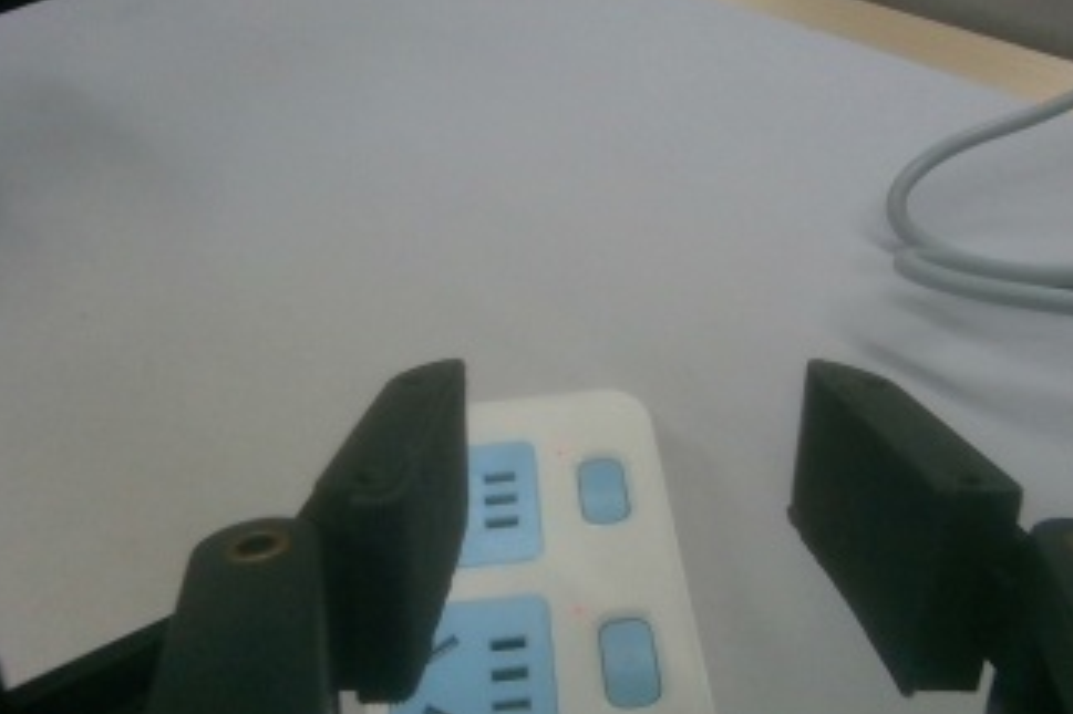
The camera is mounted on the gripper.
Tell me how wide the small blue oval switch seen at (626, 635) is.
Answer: 0.011 metres.
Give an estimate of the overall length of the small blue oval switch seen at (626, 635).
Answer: 0.017 metres.
